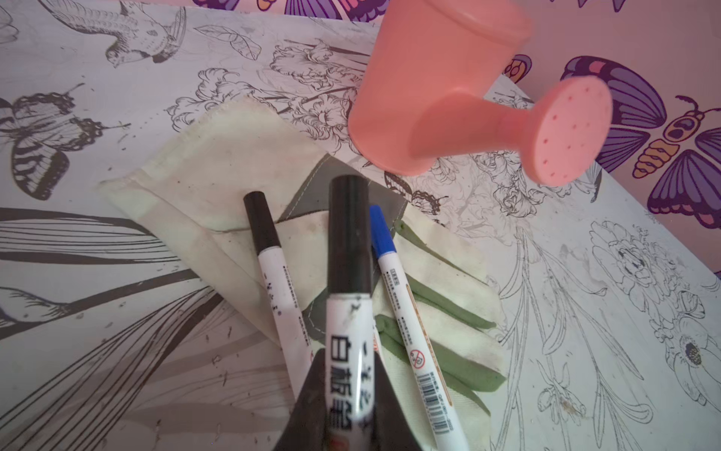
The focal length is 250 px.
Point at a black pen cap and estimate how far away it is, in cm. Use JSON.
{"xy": [354, 241], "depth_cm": 7.4}
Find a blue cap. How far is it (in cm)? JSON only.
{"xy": [381, 240], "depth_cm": 16.7}
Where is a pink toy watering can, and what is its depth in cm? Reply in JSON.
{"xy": [447, 44], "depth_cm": 15.0}
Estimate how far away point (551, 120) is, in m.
0.101
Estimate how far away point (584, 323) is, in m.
0.211
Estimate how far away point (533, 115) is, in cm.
10.5
